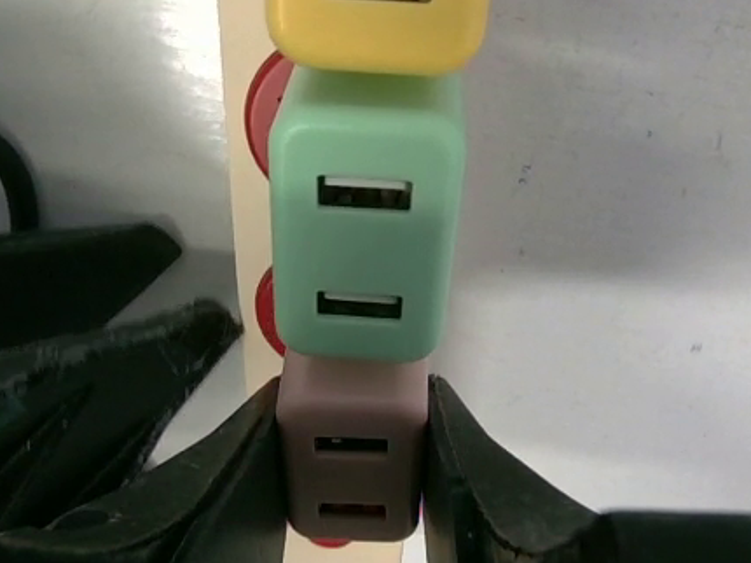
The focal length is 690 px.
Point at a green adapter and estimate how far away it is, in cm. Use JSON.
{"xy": [369, 152], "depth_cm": 8.4}
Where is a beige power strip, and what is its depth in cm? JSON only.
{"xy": [255, 74], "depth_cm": 12.3}
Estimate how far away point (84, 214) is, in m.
0.169
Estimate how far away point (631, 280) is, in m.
0.173
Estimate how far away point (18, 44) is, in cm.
14.4
